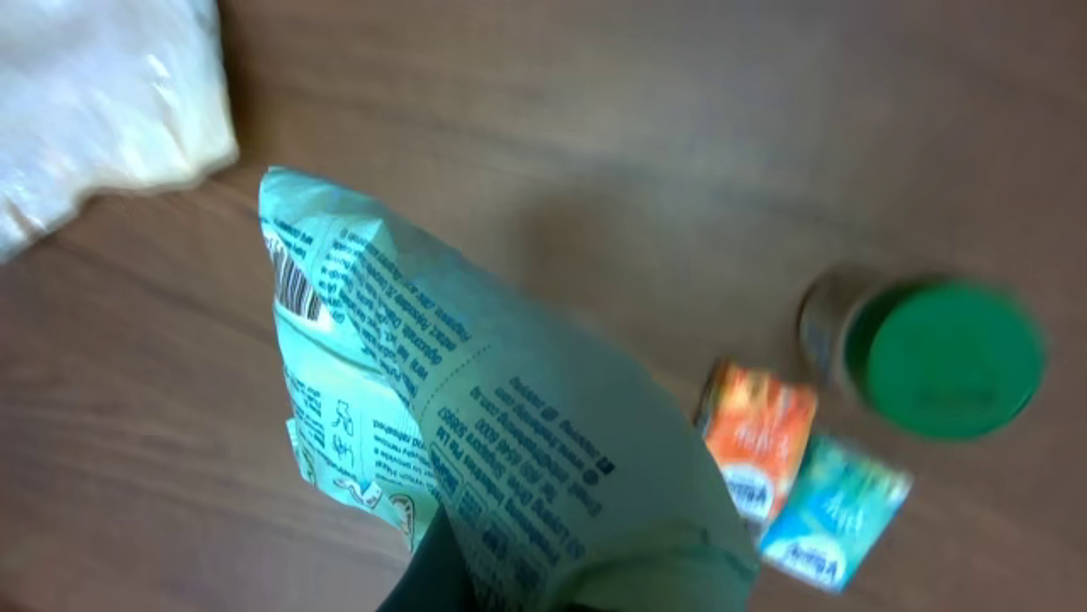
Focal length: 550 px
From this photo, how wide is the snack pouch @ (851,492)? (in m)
My estimate is 0.050 metres.

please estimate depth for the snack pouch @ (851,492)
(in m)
The snack pouch @ (851,492) sits about 0.292 metres away.

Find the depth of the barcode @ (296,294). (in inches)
I'd say 4.4 inches.

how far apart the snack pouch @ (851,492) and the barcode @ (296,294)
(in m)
~0.299 metres

